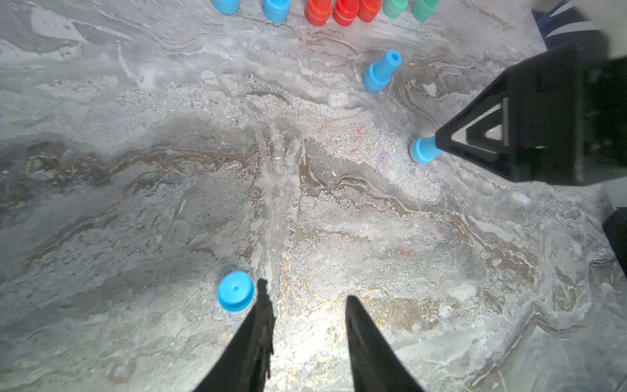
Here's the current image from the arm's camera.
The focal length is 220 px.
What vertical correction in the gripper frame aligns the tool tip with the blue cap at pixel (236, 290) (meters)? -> 0.050 m down
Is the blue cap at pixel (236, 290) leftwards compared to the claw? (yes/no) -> Yes
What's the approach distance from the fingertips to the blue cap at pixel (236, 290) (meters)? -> 0.049 m
